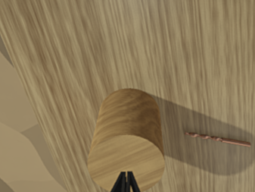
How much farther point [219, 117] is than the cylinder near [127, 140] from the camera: 6.9 centimetres.
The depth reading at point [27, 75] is 26.3 centimetres.
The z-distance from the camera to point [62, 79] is 26.4 centimetres.
